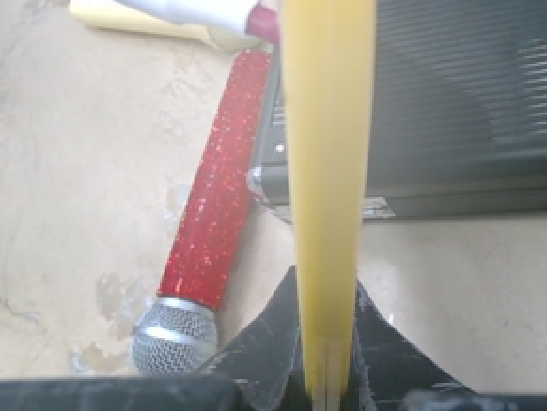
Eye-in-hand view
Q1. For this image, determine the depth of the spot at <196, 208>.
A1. Approx. 37 centimetres.

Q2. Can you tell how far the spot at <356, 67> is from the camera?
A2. Approx. 6 centimetres.

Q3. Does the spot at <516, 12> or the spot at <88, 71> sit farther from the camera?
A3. The spot at <88, 71>.

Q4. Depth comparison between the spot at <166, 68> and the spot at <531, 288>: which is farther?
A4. The spot at <166, 68>.

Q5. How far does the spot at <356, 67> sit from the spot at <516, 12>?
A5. Approx. 28 centimetres.

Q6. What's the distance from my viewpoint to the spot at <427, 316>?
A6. Approx. 31 centimetres.

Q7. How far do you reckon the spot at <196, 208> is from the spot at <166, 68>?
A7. Approx. 19 centimetres.

